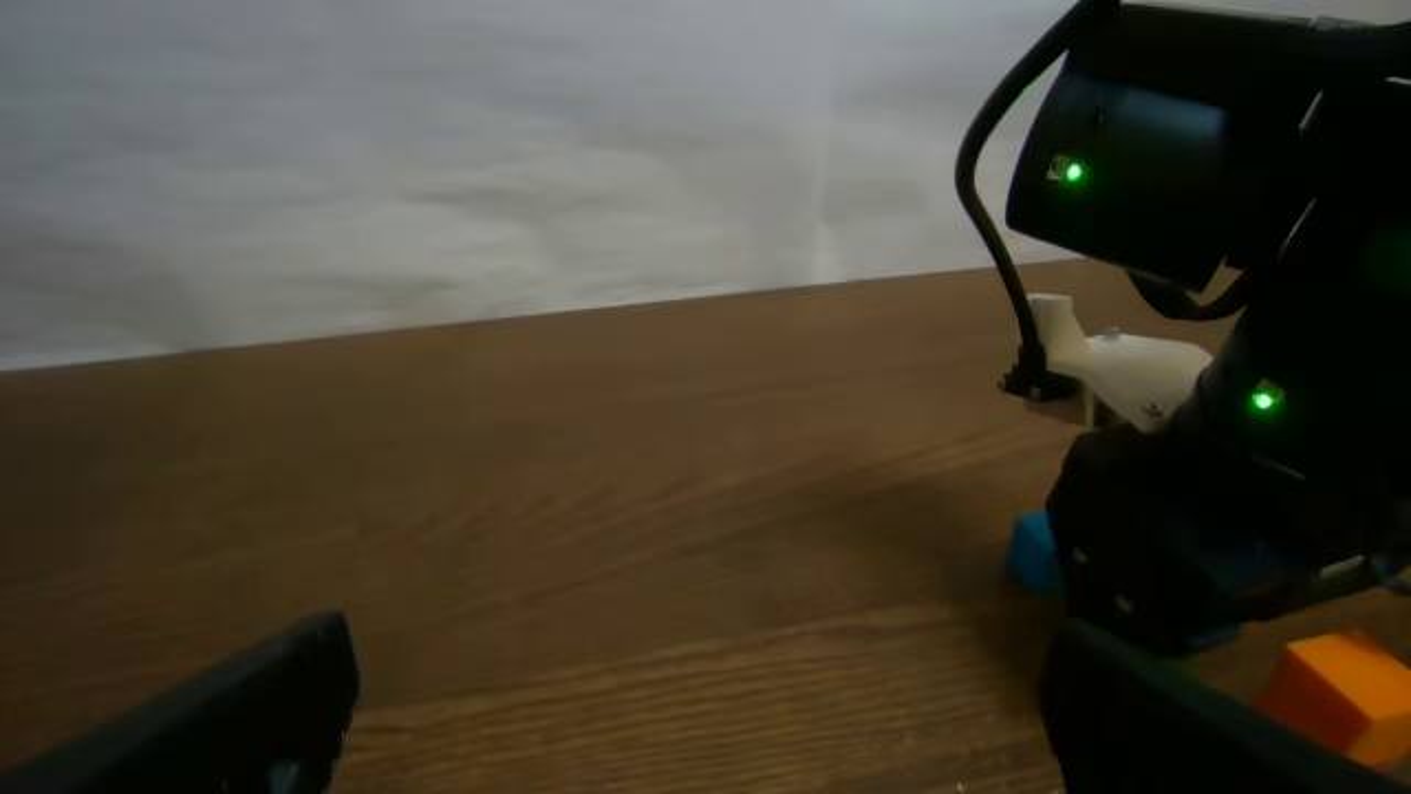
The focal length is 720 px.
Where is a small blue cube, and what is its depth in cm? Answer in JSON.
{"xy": [1037, 570], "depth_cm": 33.3}
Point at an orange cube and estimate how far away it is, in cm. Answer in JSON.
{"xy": [1334, 693], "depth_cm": 21.7}
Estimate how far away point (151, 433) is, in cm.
48.0
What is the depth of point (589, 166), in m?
0.58
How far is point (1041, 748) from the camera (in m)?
0.27
